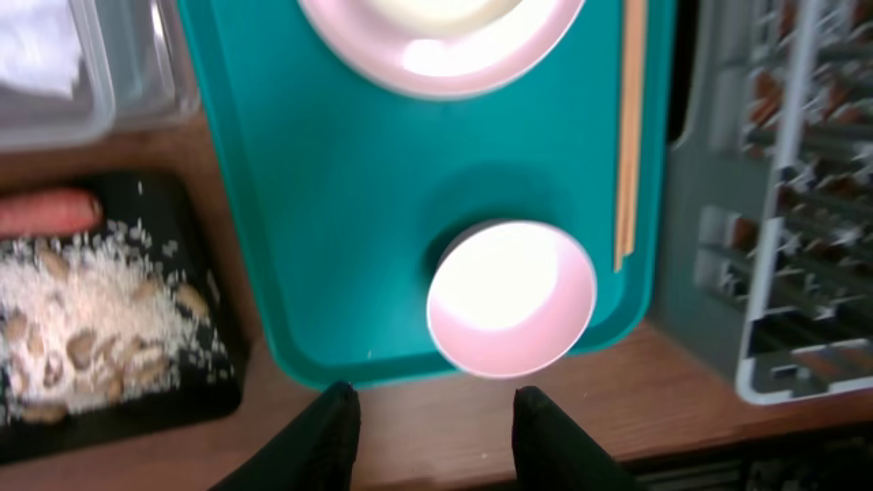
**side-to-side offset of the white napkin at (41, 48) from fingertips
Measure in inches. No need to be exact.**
left: 9

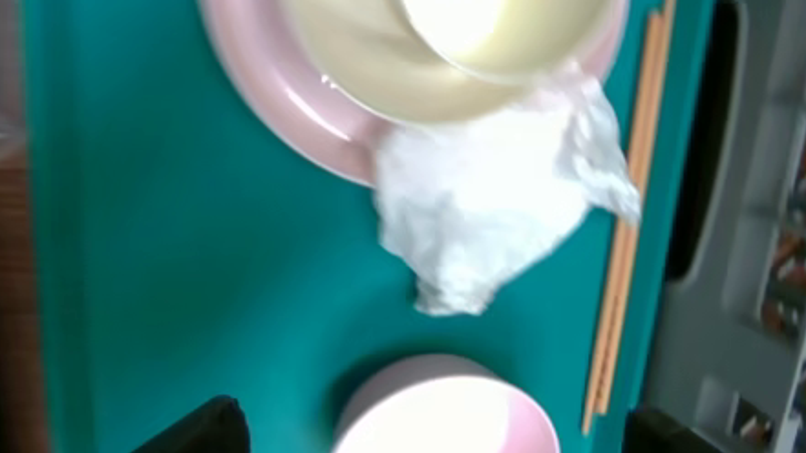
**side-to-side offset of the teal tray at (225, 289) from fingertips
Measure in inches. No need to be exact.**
left: 4

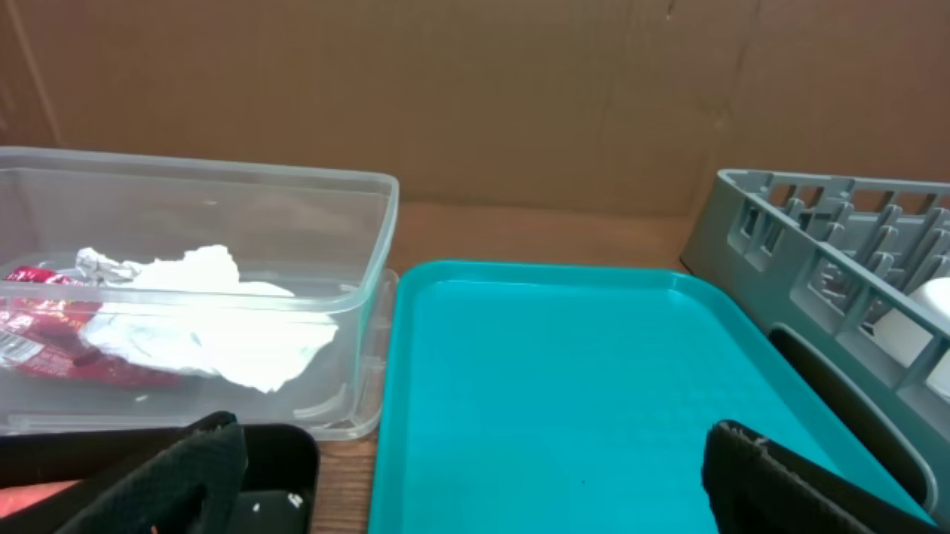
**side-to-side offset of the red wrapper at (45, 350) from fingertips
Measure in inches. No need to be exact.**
left: 10

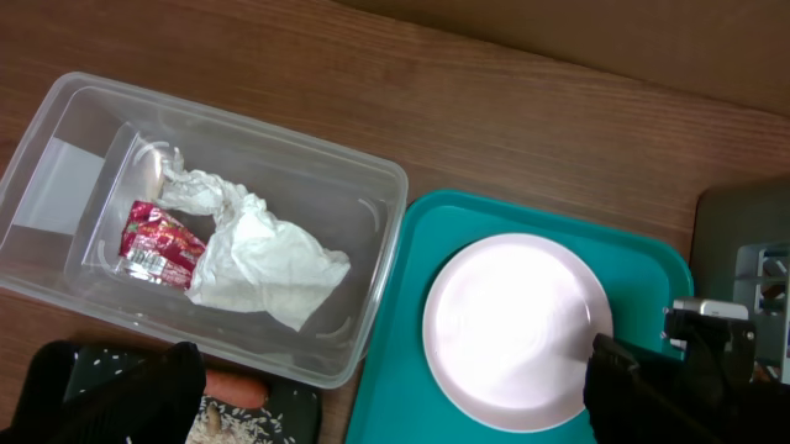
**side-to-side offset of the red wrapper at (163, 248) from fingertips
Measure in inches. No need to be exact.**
left: 9

